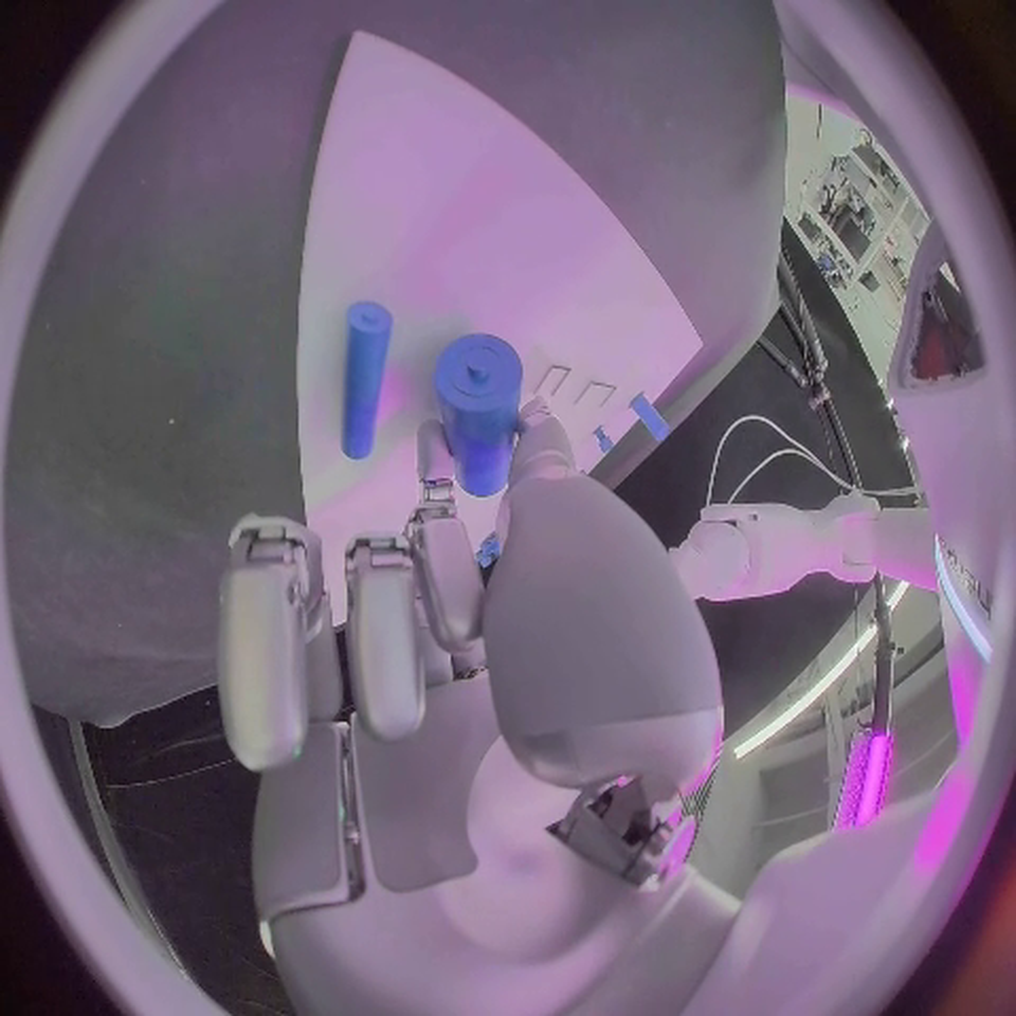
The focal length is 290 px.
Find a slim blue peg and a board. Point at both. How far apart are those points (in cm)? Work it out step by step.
Slim blue peg: pixel (363, 379), depth ≈ 8.0 cm
Board: pixel (509, 236), depth ≈ 8.2 cm
Gap in the image plane ≈ 6.4 cm
Depth gap = 8.2 − 8.0 = 0.2 cm
Distance = √(gap in the image plane² + depth gap²) = √(6.4² + 0.2²) = 6.4 cm
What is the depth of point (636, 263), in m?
0.121
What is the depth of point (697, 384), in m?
0.408
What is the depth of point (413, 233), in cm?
6.7
